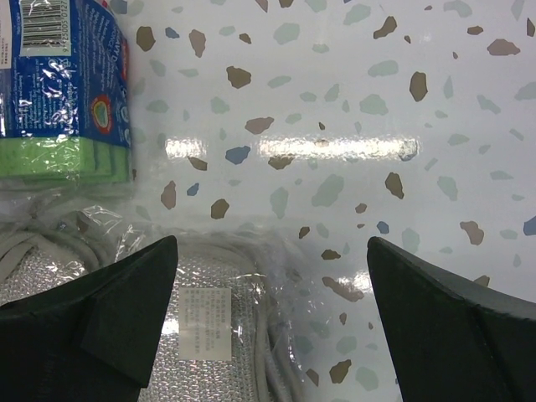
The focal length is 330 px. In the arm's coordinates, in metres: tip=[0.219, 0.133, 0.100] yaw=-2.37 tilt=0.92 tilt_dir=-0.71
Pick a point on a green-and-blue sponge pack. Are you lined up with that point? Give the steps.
Green-and-blue sponge pack: at (65, 133)
Spot straight below the gripper: (286, 235)
Error right in the image: about -0.122 m
Error up in the image: about 0.060 m
Image right, in the arm's axes = (cos(yaw), sin(yaw)) = (cos(-2.37), sin(-2.37)) = (-0.717, -0.697)
Image up, in the arm's axes = (-sin(yaw), cos(yaw)) = (0.697, -0.717)
Move = error right * image right + error up * image up = -0.122 * (-0.717, -0.697) + 0.060 * (0.697, -0.717) = (0.129, 0.042) m
New position = tip + move = (0.219, 0.133) + (0.129, 0.042) = (0.348, 0.175) m
Distance to move = sqrt(0.129^2 + 0.042^2) = 0.136 m
Lined up (within 0.02 m)? 0.136 >= 0.02, so no
